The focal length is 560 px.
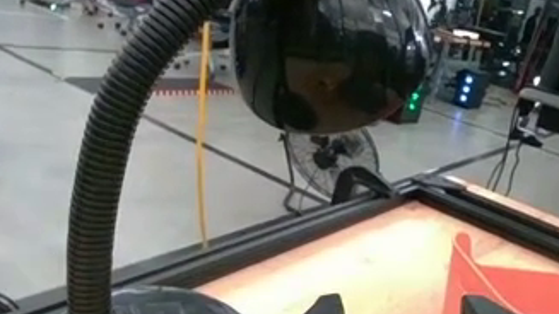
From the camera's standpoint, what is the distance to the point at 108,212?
27.7 cm

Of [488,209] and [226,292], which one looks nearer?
[226,292]

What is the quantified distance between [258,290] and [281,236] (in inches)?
3.30

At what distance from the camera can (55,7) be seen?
20.154 feet

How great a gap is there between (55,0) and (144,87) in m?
6.36

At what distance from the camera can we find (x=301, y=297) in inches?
17.77

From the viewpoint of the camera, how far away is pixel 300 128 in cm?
34.5

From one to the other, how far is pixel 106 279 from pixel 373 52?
0.19 meters

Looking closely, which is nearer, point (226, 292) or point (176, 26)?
point (176, 26)

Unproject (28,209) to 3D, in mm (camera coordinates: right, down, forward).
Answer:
(-1040, 226, 2436)

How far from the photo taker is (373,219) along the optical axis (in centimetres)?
64.1

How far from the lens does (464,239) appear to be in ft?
1.43

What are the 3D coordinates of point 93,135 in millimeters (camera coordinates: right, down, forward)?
(-83, -9, 265)

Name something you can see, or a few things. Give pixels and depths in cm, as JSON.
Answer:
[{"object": "lamp", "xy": [310, 26], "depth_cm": 31.4}]

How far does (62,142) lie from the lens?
10.624ft

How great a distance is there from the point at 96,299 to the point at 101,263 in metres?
0.02

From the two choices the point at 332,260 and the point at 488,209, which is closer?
the point at 332,260

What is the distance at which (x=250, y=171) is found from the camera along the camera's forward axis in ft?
10.88
